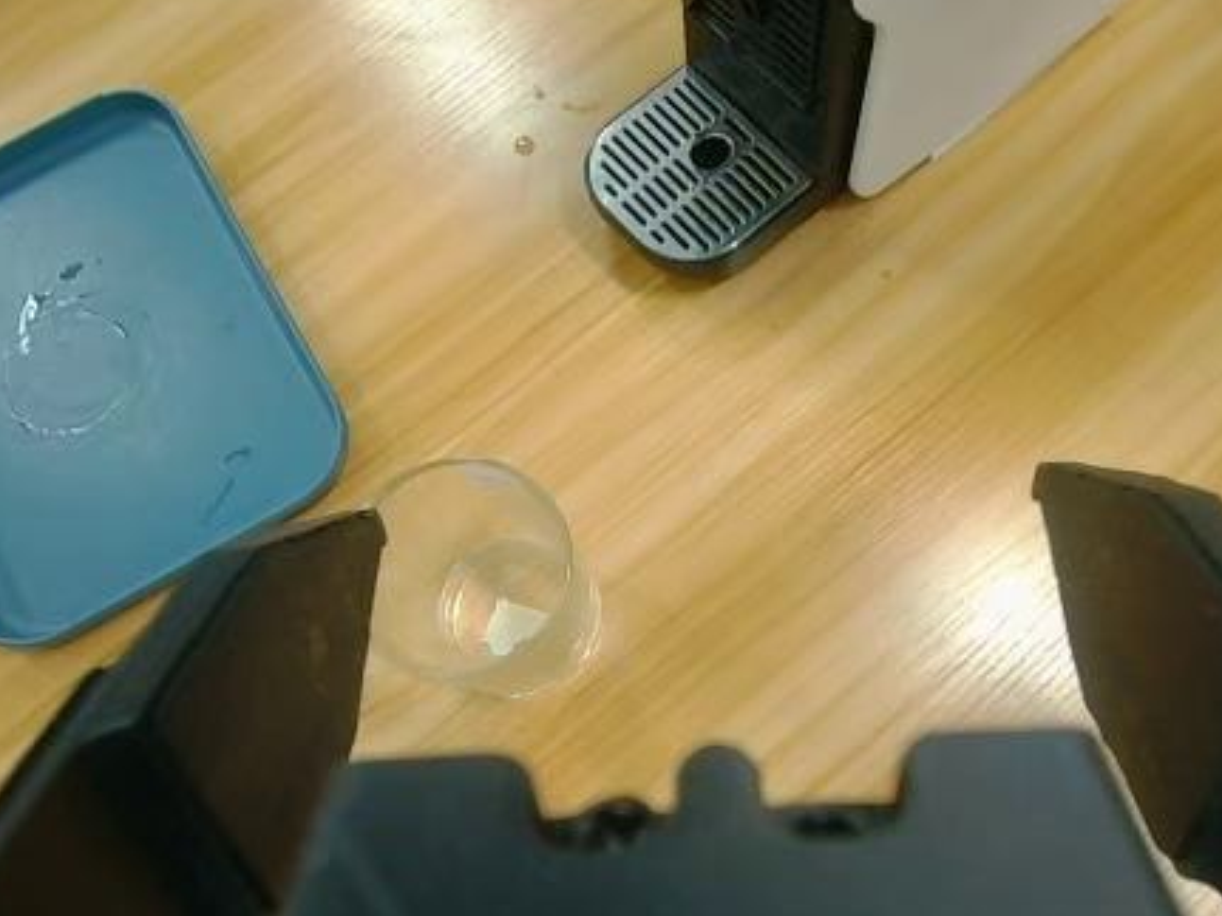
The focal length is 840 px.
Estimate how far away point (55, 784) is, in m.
0.067
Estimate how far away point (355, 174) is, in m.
0.394
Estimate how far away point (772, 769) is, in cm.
32.4
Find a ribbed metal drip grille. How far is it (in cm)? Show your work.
Location: (687, 208)
Opposite edges: (630, 233), (745, 119)
Size in pixels = √((745 − 630)² + (233 − 119)²) = 162 px
True size ≈ 7.3 cm
Depth = focal length × true size ÷ size in pixels = 840 × 7.3 ÷ 162 = 37.9 cm
